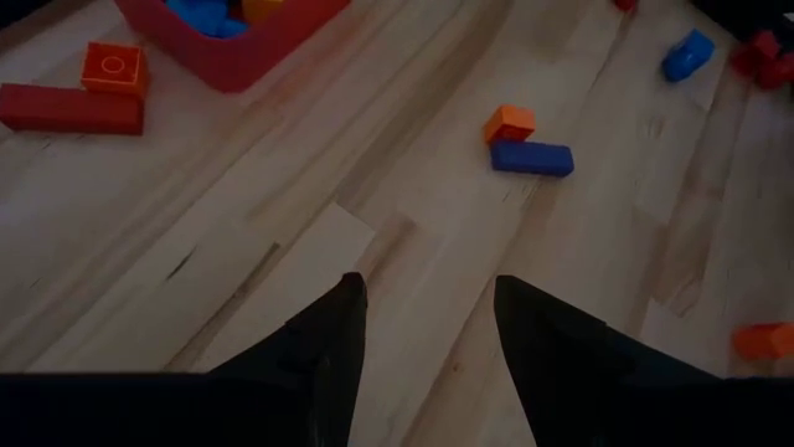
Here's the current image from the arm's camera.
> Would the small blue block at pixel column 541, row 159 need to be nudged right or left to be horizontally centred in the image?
Left
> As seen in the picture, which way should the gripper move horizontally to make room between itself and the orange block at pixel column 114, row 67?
Right
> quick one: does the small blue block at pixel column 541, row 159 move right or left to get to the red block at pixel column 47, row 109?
Left
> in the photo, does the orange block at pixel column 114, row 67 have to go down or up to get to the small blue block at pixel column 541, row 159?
Down
